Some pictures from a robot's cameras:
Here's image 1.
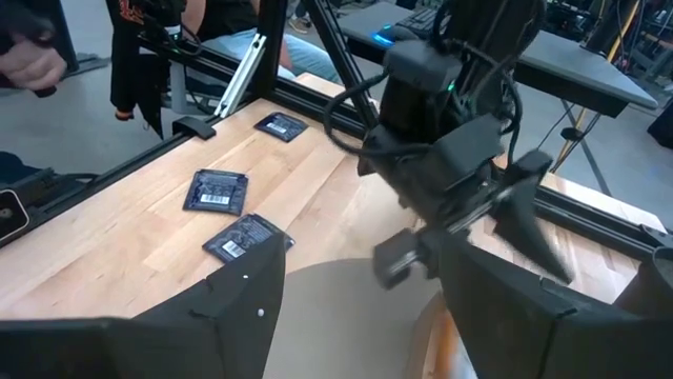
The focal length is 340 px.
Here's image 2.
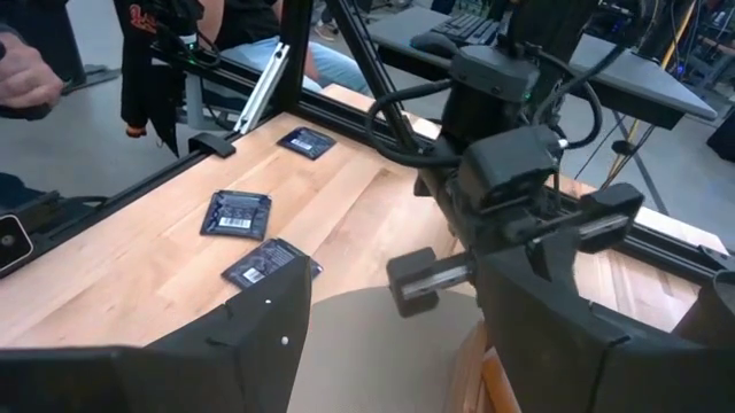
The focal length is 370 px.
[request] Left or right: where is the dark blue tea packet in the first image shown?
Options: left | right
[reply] left
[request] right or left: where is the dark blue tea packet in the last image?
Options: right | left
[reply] left
